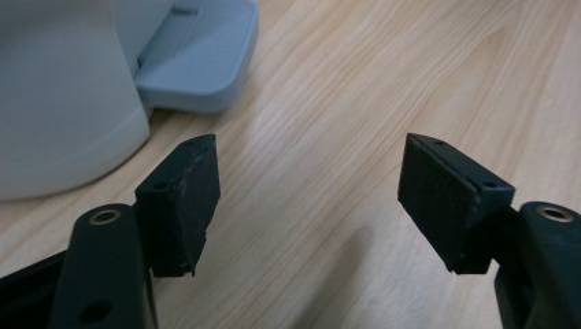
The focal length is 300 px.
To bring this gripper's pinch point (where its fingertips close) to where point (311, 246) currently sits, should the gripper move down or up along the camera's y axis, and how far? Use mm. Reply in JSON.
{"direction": "down", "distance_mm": 30}

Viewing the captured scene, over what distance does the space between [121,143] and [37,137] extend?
0.087ft

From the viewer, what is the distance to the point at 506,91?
179 mm

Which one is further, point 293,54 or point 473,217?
point 293,54

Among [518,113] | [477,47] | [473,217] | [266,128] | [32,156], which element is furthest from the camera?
[477,47]

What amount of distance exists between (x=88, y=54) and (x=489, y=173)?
115mm

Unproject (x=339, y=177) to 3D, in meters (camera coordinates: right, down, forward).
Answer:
(0.022, 0.006, 0.135)

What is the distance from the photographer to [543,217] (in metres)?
0.065

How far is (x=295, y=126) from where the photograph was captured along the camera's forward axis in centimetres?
14.8

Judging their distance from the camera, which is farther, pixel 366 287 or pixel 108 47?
pixel 366 287

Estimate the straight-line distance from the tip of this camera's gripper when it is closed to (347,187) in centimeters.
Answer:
2.7

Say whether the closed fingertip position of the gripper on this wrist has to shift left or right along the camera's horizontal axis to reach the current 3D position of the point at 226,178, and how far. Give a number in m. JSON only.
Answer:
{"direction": "left", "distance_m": 0.037}

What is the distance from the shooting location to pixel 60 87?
0.086 metres

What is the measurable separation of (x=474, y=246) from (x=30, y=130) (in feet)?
0.427

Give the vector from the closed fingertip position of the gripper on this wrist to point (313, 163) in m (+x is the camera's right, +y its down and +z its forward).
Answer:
(0.000, -0.002, 0.026)

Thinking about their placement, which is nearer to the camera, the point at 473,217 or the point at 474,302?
the point at 473,217

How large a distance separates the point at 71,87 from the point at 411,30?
20.0cm

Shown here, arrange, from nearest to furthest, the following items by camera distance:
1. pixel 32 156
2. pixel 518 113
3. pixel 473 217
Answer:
1. pixel 473 217
2. pixel 32 156
3. pixel 518 113

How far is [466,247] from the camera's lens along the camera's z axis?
0.074 m

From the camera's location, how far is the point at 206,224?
0.089m

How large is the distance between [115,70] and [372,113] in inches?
4.63

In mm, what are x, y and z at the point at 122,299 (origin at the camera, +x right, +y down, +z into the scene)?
(-28, 22, 49)

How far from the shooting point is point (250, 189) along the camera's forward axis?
12.7 centimetres

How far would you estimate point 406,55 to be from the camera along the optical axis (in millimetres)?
187

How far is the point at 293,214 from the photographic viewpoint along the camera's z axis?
12.3cm

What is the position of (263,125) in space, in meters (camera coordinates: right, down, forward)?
(-0.013, -0.019, 0.146)
